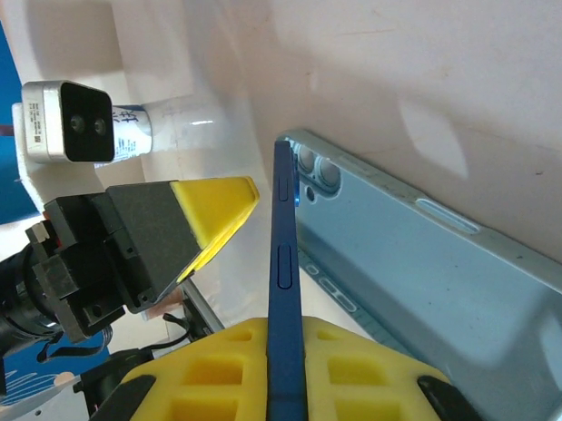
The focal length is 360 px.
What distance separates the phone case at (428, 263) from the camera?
13.5 cm.
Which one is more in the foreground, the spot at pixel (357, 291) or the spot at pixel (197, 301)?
The spot at pixel (357, 291).
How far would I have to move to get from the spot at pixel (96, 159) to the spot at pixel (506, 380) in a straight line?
21.9 cm.
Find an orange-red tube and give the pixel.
There isn't an orange-red tube in this view.
